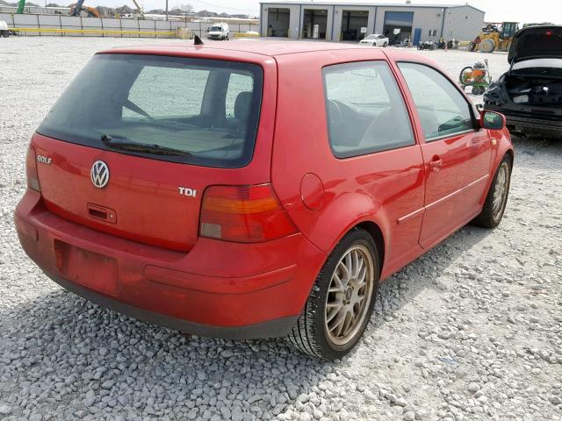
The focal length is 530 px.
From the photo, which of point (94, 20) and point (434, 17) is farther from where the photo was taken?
point (434, 17)

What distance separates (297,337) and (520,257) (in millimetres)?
2616

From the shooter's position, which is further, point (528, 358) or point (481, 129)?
point (481, 129)

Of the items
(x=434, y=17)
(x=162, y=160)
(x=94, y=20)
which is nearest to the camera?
(x=162, y=160)

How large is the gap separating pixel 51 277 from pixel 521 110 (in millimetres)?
7966

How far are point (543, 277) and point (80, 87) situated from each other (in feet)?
11.7

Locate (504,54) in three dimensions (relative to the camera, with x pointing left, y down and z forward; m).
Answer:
(-19.32, -13.47, 45.44)

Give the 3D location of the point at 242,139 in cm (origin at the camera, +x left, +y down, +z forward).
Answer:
(17, -31, 232)

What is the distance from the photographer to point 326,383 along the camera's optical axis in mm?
2738

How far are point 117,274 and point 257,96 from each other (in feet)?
3.44

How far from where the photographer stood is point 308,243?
96.1 inches

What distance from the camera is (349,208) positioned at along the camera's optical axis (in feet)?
8.70

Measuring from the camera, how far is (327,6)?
217 feet

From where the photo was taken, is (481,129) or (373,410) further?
(481,129)

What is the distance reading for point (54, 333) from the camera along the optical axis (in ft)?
10.1

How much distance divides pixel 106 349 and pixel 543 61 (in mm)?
8526

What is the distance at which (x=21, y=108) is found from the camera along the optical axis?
1045 centimetres

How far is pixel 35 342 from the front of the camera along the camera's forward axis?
297 centimetres

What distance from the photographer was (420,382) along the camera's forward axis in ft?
9.15

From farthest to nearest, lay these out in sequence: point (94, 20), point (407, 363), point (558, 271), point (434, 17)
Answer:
point (434, 17), point (94, 20), point (558, 271), point (407, 363)

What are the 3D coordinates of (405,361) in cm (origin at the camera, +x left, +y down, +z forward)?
(-70, 85, 296)

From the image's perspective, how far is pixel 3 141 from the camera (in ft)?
25.1

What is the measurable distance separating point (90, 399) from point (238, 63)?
176 centimetres
